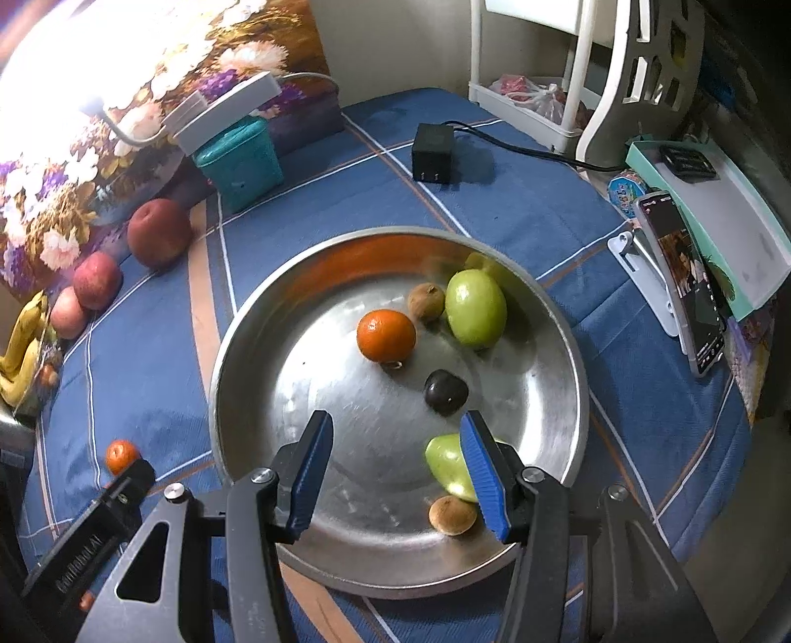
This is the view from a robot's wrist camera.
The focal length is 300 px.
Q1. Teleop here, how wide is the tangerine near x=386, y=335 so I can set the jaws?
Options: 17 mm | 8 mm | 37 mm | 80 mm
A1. 37 mm

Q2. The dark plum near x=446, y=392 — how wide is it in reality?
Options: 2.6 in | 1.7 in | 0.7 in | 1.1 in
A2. 1.1 in

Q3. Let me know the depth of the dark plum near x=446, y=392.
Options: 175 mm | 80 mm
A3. 175 mm

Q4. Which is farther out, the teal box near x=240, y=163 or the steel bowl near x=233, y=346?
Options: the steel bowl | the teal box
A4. the teal box

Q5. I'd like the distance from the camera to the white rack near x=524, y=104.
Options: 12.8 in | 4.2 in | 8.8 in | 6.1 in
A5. 12.8 in

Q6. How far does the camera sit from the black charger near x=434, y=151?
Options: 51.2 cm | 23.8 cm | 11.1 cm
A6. 23.8 cm

